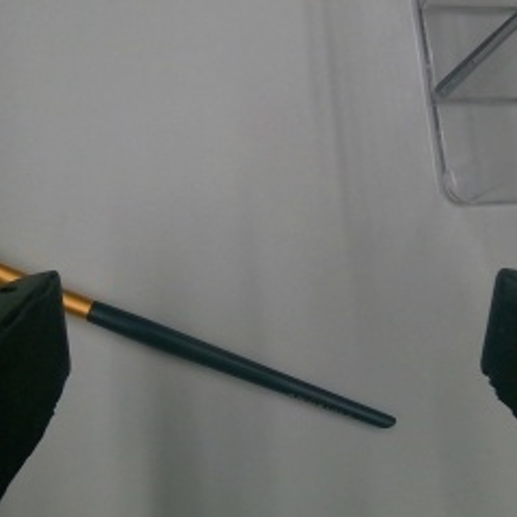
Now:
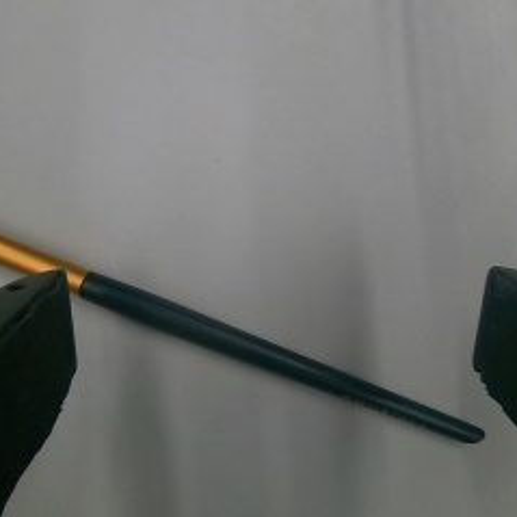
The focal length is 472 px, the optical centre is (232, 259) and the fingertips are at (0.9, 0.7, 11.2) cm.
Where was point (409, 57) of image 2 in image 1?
[338, 135]
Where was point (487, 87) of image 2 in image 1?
[396, 159]
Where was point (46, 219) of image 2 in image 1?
[62, 260]
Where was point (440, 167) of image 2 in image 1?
[362, 219]
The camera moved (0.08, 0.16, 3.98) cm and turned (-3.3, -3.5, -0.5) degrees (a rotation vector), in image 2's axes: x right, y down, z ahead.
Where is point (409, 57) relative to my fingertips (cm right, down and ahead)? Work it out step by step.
In image 1: (338, 135)
Lens distortion: small
Without the rotation = (338, 135) rotated by (3.3, 3.5, 0.5) degrees = (372, 104)
Shift in y = 104 - 57 = 47 px
Pixels from centre = 104 - 259 = -155 px
Depth = (focal length * move down - pixels from centre * move ahead) / shift = (472 * 0.16 - (-155) * 3.98) / 47 = (75.52 - (-616.9)) / 47 = 692.42 / 47 = 14.7 cm
Right of the camera = (x - centre x) * depth / focal length = (409 - 232) * 14.7 / 472 = 5.5 cm
Down from the camera = (y - centre y) * depth / focal length = (57 - 259) * 14.7 / 472 = -6.3 cm
From the fingertips = (right, down, depth) - fingertips = (5.5, -6.3, 14.7) - (0.9, 0.7, 11.2) = (4.6, -7.0, 3.5) cm
Between the fingers? no
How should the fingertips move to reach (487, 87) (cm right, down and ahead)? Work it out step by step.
In image 1: (396, 159)
Lens distortion: small
Without the rotation = (396, 159) rotated by (3.3, 3.5, 0.5) degrees = (433, 129)
Shift in x = 433 - 487 = -54 px
Pixels from centre = 433 - 232 = 201 px
Depth = (focal length * move right - pixels from centre * move ahead) / shift = (472 * 0.08 - 201 * 3.98) / (-54) = (37.76 - 799.98) / (-54) = -762.22 / (-54) = 14.1 cm
Right of the camera = (x - centre x) * depth / focal length = (487 - 232) * 14.1 / 472 = 7.6 cm
Down from the camera = (y - centre y) * depth / focal length = (87 - 259) * 14.1 / 472 = -5.1 cm
From the fingertips = (right, down, depth) - fingertips = (7.6, -5.1, 14.1) - (0.9, 0.7, 11.2) = (6.7, -5.8, 2.9) cm
Between the fingers? no
